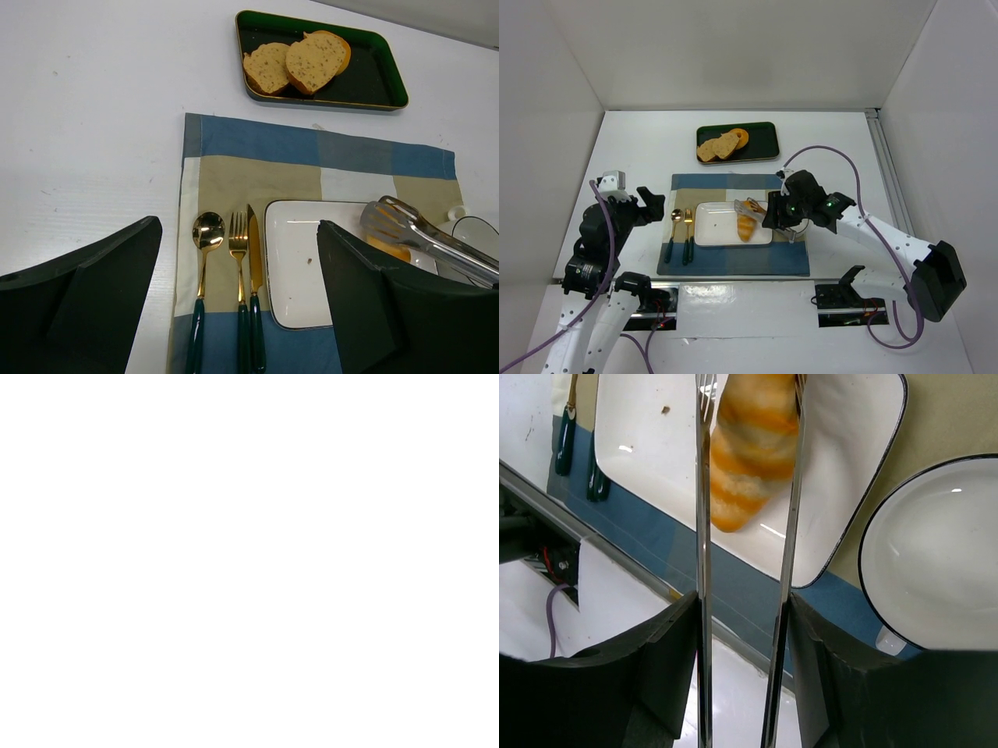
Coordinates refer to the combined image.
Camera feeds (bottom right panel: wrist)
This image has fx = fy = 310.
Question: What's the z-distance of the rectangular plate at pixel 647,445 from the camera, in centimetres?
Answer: 28.9 cm, roughly.

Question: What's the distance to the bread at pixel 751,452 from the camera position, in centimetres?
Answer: The camera is 19.5 cm from the bread at pixel 751,452.

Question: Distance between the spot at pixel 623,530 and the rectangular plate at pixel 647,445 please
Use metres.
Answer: Roughly 0.107 m in a straight line.

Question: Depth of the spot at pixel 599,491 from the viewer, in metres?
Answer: 0.341 m from the camera.

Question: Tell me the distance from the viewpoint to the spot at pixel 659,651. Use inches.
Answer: Depth: 3.4 in.

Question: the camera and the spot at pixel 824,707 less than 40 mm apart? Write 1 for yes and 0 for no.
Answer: 0

